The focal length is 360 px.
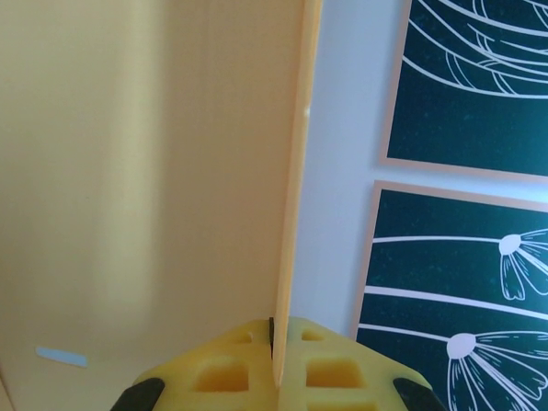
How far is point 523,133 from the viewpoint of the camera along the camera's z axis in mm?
445

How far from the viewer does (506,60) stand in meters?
0.44

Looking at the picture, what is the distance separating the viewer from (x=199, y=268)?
10.7 cm

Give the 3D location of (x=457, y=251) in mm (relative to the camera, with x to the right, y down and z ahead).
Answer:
(241, 61, 479)

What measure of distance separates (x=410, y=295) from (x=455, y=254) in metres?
0.08

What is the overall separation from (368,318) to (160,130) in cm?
48.7

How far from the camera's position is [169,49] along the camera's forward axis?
97 millimetres

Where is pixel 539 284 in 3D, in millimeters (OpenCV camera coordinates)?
(332, 99, 455)

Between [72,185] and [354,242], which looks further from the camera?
[354,242]

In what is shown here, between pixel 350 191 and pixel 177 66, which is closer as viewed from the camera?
pixel 177 66

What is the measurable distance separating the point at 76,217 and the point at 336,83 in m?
0.45

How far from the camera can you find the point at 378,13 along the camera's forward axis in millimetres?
479

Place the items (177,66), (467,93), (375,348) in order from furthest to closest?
1. (375,348)
2. (467,93)
3. (177,66)

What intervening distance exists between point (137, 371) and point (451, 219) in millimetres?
455

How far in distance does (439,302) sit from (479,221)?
121 mm

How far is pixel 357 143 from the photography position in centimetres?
50.2

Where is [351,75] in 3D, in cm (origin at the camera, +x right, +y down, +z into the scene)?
(10.6, -17.7, 49.6)

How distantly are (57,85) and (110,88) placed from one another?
0.051 ft

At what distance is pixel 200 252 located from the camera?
0.11 meters

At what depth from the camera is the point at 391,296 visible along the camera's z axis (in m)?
0.51

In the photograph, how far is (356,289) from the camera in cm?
52.1

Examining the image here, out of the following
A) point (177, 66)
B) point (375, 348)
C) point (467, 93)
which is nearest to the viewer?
point (177, 66)
